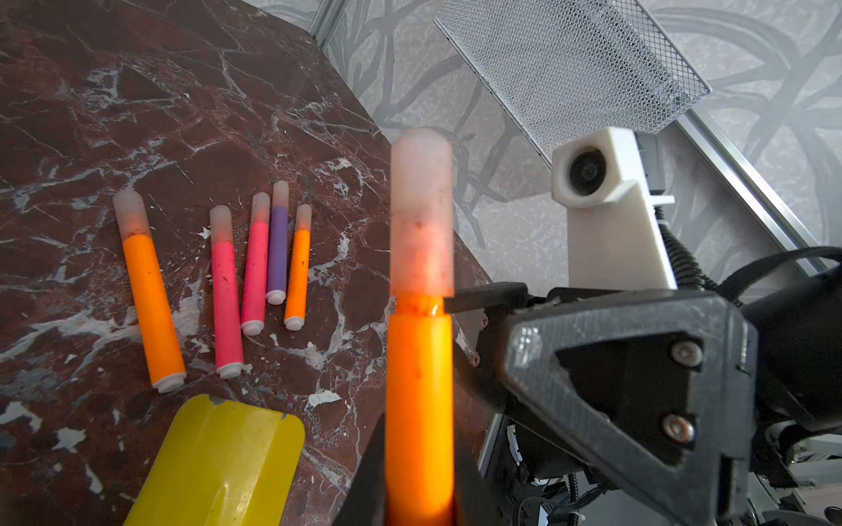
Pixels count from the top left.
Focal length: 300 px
The translucent pinkish pen cap has a width of 0.014 m.
Weighing the yellow toy shovel against the translucent pinkish pen cap for camera distance, the nearer is the translucent pinkish pen cap.
The picture puts the orange pen at a depth of 0.060 m.
Along its longest axis, the translucent pinkish pen cap measures 0.036 m.
The yellow toy shovel at [218, 465] and the translucent pinkish pen cap at [421, 214] sit about 0.190 m from each other.
